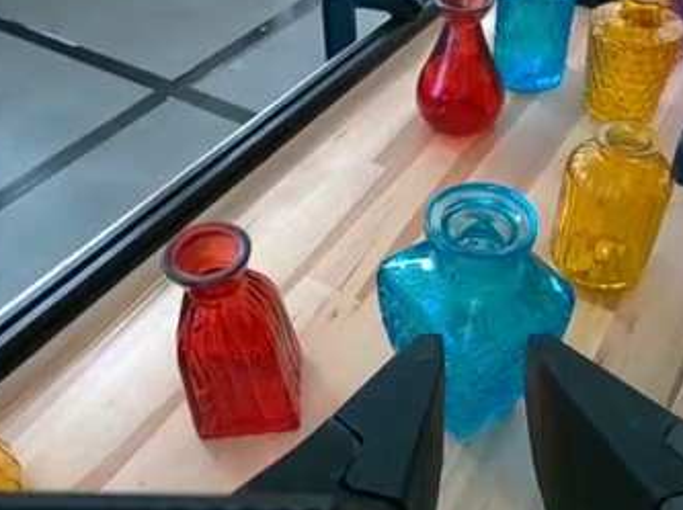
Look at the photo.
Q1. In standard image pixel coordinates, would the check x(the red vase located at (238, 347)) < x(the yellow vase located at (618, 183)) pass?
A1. yes

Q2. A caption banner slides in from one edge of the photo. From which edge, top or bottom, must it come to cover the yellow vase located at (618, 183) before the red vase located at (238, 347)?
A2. top

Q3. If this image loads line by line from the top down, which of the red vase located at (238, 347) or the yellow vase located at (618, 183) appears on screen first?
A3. the yellow vase

